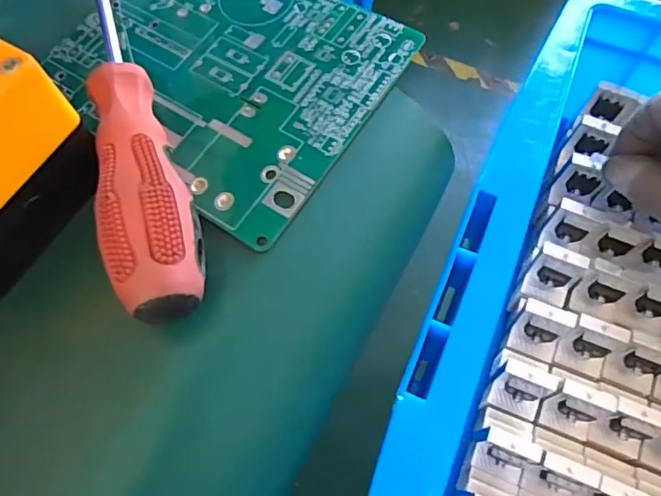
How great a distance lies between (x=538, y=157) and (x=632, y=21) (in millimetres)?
119

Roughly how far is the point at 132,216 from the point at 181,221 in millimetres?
15

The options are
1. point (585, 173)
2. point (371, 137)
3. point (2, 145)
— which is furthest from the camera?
point (585, 173)

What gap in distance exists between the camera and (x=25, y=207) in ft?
0.64

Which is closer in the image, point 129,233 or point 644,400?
point 129,233

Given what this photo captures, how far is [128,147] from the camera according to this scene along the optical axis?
0.19m

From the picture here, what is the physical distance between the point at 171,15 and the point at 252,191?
0.345 feet

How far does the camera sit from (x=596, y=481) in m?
0.26

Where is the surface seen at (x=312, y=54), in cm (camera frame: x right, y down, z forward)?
(-0.8, -8.5, 23.7)

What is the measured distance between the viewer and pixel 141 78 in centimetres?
21.1

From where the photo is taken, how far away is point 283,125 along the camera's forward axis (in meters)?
0.22

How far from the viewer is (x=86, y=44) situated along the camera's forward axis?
0.808 ft

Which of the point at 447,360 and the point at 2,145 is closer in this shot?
the point at 2,145

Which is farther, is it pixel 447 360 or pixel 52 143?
pixel 447 360

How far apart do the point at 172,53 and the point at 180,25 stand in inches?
0.68

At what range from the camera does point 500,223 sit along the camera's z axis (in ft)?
0.88

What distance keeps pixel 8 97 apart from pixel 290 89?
0.352 feet

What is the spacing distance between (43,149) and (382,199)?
0.440 ft

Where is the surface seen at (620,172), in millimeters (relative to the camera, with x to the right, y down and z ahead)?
(155, -41, 293)

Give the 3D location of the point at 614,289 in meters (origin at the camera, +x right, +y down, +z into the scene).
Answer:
(0.154, 0.022, 0.300)

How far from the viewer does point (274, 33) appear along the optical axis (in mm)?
242

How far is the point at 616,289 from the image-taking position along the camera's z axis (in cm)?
30.0

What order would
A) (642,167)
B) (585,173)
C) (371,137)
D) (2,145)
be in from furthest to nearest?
1. (585,173)
2. (642,167)
3. (371,137)
4. (2,145)
